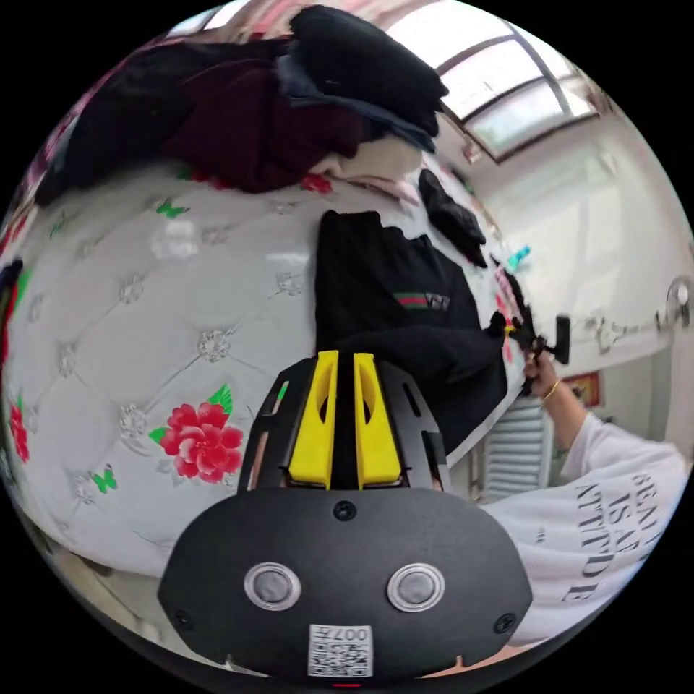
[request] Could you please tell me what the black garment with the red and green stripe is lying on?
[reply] It is lying on a white cover printed with red flowers.
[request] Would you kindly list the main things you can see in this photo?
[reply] I can see dark clothes, a flowered white cover, a black and yellow gripper, a window, and a person in a white printed top holding a black device.
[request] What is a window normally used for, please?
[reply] Letting in light and fresh air.
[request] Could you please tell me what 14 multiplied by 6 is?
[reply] 14 multiplied by 6 is 84.
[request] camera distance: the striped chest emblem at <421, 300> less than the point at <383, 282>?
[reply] No.
